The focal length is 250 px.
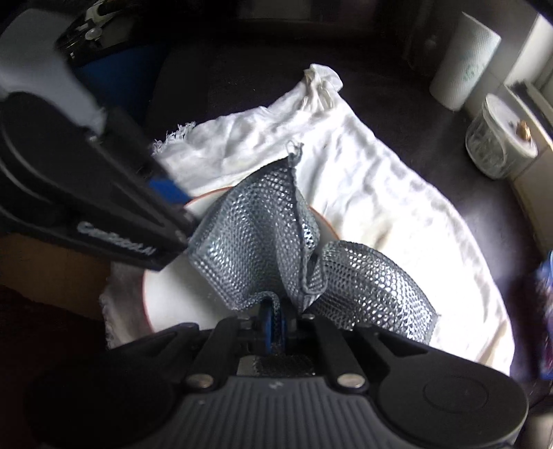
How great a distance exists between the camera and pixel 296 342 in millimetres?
97

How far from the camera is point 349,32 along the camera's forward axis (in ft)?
1.078

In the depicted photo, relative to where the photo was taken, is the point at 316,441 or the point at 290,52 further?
the point at 290,52

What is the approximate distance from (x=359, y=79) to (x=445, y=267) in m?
0.301

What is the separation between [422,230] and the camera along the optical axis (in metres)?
0.223

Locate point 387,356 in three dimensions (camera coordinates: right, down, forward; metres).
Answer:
(0.032, 0.032, 0.064)

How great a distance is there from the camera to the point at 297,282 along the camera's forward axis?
0.370 ft

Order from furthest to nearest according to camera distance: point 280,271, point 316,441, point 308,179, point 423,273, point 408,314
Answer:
point 308,179 → point 423,273 → point 280,271 → point 408,314 → point 316,441

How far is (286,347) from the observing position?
0.325 feet

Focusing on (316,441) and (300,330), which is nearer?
(316,441)

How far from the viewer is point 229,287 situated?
13.1 centimetres

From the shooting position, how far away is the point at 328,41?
0.347 meters

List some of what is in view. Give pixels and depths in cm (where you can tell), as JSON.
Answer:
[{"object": "silver mesh scrubbing cloth", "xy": [276, 241]}, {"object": "white towel", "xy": [397, 207], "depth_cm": 23.1}, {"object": "paper towel roll", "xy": [464, 62]}, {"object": "dark counter", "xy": [397, 103], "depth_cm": 30.8}, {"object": "clear lidded jar", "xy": [498, 141]}]

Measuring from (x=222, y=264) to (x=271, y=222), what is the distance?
0.032 m

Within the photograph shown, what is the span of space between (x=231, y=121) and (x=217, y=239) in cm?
18.5

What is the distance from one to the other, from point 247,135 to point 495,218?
31.9 centimetres

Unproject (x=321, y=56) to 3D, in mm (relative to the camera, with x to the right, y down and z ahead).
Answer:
(77, -319, 348)

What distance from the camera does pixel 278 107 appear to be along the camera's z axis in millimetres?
272
